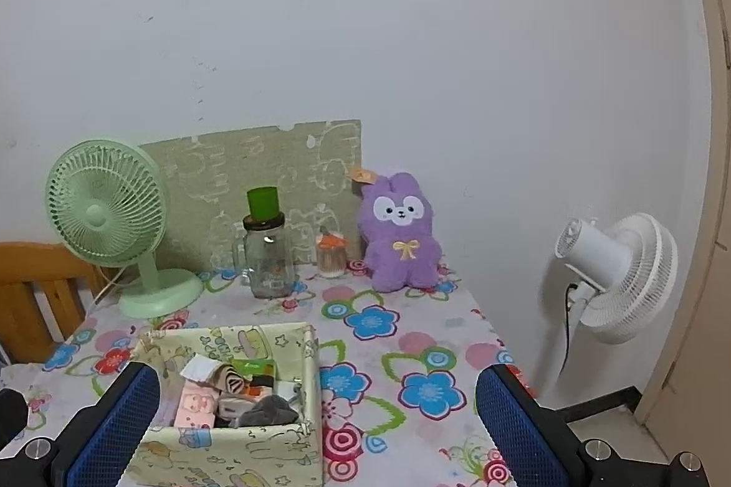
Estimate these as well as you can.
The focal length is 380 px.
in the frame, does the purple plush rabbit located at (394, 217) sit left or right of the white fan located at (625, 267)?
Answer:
left
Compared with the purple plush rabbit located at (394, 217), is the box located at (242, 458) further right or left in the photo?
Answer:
left
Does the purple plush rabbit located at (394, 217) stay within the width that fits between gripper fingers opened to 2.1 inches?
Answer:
no
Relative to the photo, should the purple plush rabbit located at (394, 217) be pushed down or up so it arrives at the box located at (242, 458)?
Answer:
down
